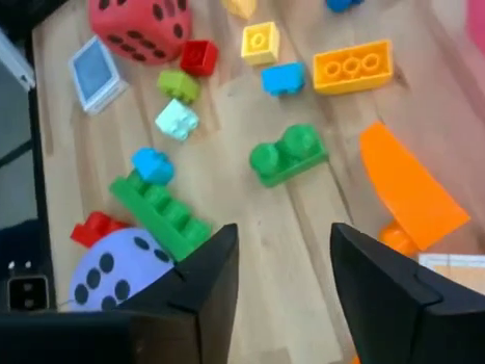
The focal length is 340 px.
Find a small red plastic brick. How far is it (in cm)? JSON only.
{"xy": [199, 53], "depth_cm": 35.7}
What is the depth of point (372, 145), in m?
0.26
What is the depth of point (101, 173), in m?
0.42
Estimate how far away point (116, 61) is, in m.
0.43
